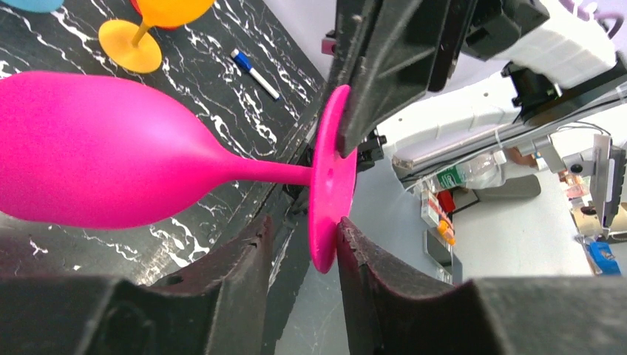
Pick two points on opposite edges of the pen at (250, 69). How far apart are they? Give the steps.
True size ≈ 11.1 cm
Opposite edges: (232, 51), (279, 98)
Apparent size = √((279 − 232)² + (98 − 51)²) = 66 px
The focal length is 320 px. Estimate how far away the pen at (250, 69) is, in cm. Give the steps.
Depth = focal length × true size / apparent size = 320 × 11.1 / 66 = 53.8 cm
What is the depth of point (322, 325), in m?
0.483
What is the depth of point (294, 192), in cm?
53.0
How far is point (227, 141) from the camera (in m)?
0.469
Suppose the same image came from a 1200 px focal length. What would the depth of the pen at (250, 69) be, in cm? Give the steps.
Depth = focal length × true size / apparent size = 1200 × 11.1 / 66 = 201.8 cm
